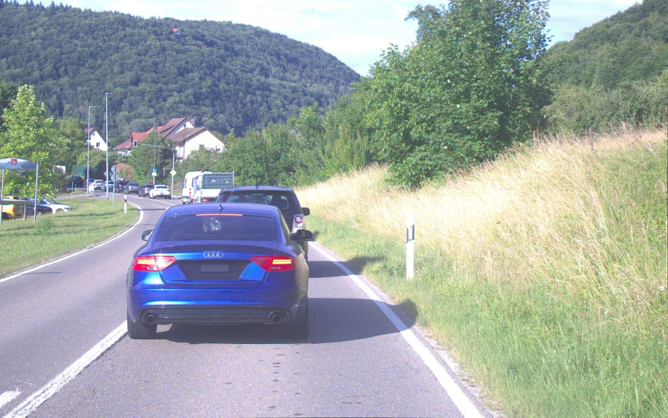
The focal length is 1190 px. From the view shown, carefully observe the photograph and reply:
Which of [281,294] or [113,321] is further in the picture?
[113,321]

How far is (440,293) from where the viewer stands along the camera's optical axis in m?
16.7

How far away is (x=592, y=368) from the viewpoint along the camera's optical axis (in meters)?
8.96

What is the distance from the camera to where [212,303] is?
36.2ft

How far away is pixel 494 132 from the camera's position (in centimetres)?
4086

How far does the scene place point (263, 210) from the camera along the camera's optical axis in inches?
486

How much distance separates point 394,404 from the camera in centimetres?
853

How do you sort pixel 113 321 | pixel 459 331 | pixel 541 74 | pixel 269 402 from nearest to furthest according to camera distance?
pixel 269 402
pixel 459 331
pixel 113 321
pixel 541 74

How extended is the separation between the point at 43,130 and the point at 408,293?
55675 mm

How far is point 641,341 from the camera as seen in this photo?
9.66 meters

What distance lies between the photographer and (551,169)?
3117 cm

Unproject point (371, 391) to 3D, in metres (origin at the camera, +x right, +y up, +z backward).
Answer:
(0.30, -1.42, -9.14)

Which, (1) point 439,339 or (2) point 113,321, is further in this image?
(2) point 113,321

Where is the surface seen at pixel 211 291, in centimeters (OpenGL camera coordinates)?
(-112, -80, -1101)

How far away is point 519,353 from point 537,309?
2692 mm

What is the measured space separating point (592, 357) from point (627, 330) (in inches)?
57.3

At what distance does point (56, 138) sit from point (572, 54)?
39685mm

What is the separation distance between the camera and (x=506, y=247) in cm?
1921

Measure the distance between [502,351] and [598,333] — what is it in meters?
1.45

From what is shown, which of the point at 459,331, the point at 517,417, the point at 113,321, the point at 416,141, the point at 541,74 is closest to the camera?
the point at 517,417

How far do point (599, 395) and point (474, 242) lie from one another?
1204 cm

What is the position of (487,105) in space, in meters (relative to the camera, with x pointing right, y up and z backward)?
(5.13, 3.24, -39.29)

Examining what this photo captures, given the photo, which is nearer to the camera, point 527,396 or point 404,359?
point 527,396
